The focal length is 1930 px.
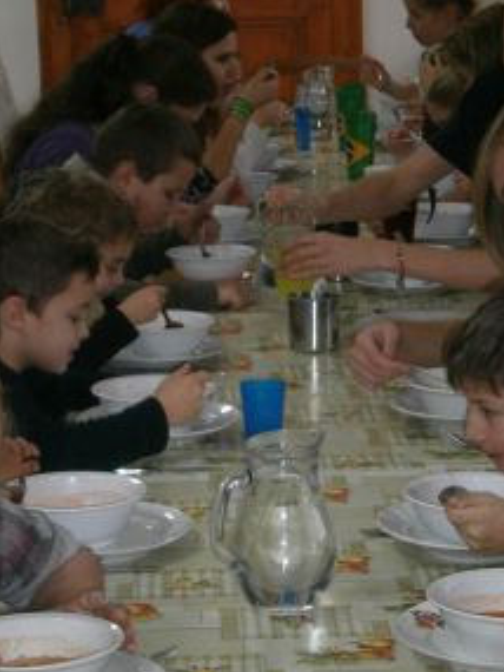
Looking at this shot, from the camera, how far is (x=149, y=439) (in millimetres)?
2746

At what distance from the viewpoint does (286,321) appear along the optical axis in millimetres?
3763

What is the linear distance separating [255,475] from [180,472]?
66 cm

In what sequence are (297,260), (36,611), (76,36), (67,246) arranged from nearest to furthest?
(36,611), (67,246), (297,260), (76,36)

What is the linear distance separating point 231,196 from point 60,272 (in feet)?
7.52

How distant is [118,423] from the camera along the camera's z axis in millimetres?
2727

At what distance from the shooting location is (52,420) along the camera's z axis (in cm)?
288

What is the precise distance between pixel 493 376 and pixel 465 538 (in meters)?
0.23

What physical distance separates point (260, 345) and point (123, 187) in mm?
610

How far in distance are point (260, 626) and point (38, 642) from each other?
0.89 feet

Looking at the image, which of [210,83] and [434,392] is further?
[210,83]

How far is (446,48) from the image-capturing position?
16.0ft

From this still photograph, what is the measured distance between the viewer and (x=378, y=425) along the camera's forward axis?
115 inches

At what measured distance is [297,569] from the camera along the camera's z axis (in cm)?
206

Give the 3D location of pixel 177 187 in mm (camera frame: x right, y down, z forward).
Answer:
(-154, -309, 4018)

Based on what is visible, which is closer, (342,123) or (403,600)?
(403,600)

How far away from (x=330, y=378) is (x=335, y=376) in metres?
0.02

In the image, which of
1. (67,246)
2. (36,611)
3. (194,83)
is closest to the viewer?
(36,611)

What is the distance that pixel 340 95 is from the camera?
6.00m

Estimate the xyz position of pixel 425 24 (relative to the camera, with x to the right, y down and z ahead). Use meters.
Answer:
(0.58, -1.05, 6.47)

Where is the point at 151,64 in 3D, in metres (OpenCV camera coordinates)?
(-0.24, -0.66, 4.70)

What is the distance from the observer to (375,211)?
4449 millimetres

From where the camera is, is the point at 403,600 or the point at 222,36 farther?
the point at 222,36
